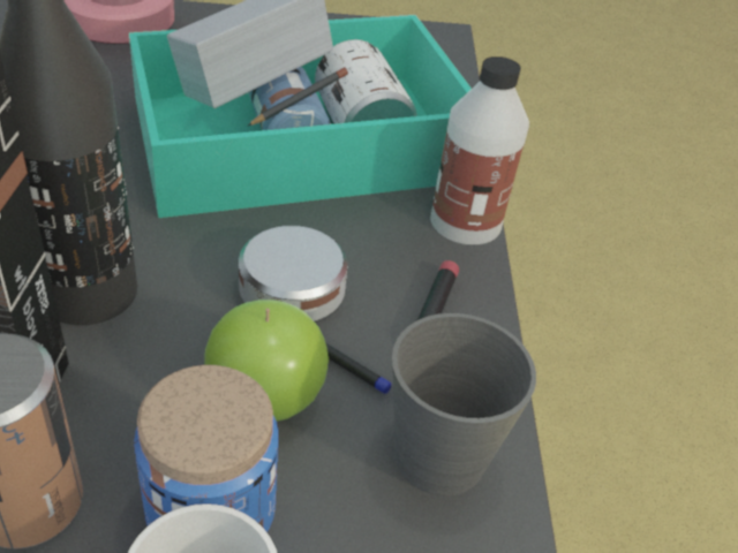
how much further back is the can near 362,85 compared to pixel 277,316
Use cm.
23.2 cm
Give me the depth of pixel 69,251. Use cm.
56.3 cm
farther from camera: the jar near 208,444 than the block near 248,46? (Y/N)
N
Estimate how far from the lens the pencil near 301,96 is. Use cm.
74.6 cm
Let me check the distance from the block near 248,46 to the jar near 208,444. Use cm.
42.3 cm
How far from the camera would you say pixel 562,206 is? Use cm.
209.1 cm
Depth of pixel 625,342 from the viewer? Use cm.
175.8 cm
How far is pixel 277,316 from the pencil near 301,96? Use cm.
28.3 cm
